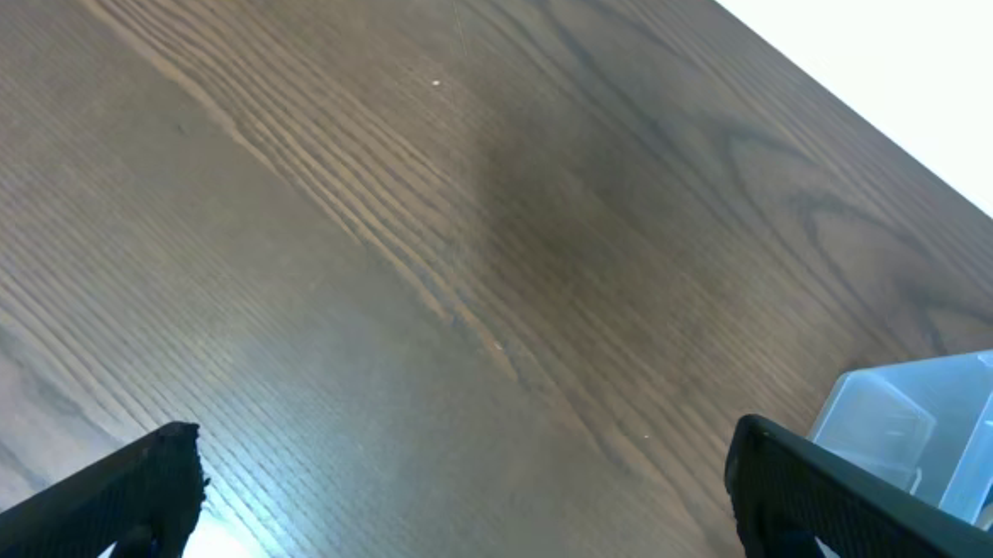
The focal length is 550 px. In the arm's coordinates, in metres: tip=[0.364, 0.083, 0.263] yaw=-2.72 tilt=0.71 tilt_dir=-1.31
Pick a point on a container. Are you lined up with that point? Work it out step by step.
Container: pixel (903, 423)
Spot straight below the gripper: (392, 404)
Offset right in the picture ≈ 0.365 m
Offset up in the picture ≈ -0.011 m
Picture right, in the arm's axes = (cos(yaw), sin(yaw)) = (cos(-2.72), sin(-2.72)) = (-0.912, -0.409)
Picture up, in the arm's axes = (-sin(yaw), cos(yaw)) = (0.409, -0.912)
Move = offset right * picture right + offset up * picture up = 0.365 * (-0.912, -0.409) + (-0.011) * (0.409, -0.912) = (-0.337, -0.139) m
New position = tip + move = (0.364, 0.083) + (-0.337, -0.139) = (0.027, -0.056) m
Distance to move = sqrt((-0.337)^2 + (-0.139)^2) = 0.365 m
Lined up (within 0.02 m)? 0.365 >= 0.02, so no
